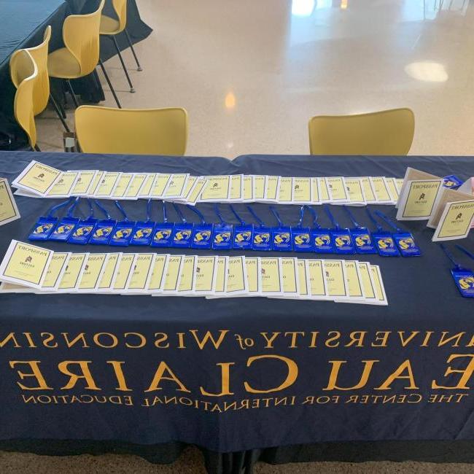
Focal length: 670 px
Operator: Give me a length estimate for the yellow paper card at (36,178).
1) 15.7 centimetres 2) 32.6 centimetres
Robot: 1) 15.7 centimetres
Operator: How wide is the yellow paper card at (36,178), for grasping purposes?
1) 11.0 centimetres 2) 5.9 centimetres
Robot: 1) 11.0 centimetres
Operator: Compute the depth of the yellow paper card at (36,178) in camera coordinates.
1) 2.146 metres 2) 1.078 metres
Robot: 1) 2.146 metres
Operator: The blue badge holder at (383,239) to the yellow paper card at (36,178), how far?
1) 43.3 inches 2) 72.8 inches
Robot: 1) 43.3 inches
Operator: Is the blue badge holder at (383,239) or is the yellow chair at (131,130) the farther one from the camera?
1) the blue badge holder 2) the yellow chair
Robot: 2) the yellow chair
